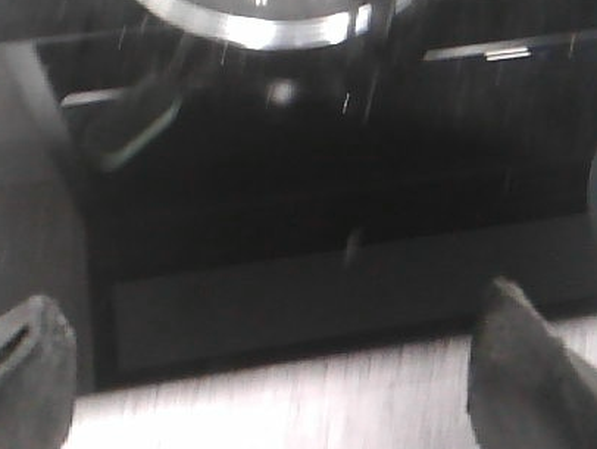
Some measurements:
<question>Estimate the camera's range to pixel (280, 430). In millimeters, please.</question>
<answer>From the lens, pixel (280, 430) is about 261 millimeters away.</answer>
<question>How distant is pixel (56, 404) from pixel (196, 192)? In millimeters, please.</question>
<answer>The real-world distance between pixel (196, 192) and pixel (56, 404) is approximately 198 millimeters.</answer>
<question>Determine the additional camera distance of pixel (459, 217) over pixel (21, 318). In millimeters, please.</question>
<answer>Seen from the camera, pixel (459, 217) lies further off than pixel (21, 318) by about 201 millimeters.</answer>
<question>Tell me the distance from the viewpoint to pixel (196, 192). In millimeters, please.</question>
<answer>The estimated depth of pixel (196, 192) from the camera is 299 millimeters.</answer>
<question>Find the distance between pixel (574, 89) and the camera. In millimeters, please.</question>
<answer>The distance from the camera to pixel (574, 89) is 330 millimeters.</answer>
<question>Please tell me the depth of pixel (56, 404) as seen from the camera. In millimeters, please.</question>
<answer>Pixel (56, 404) lies at roughly 105 millimeters from the camera.</answer>
